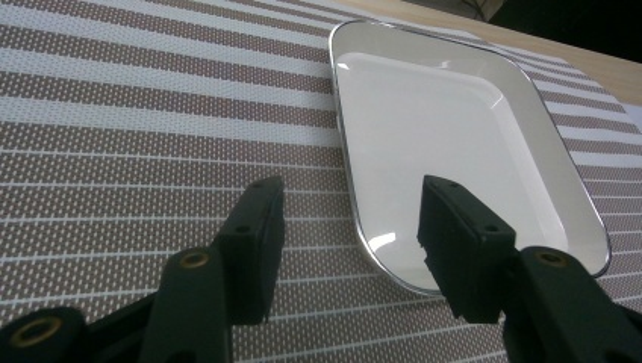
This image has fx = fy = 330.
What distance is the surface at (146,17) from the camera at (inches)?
6.3 in.
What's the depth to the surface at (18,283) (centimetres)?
9.9 cm.
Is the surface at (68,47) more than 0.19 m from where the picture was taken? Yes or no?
No.
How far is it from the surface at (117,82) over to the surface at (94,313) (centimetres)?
9.3 cm.
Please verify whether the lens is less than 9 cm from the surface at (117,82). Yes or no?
No.
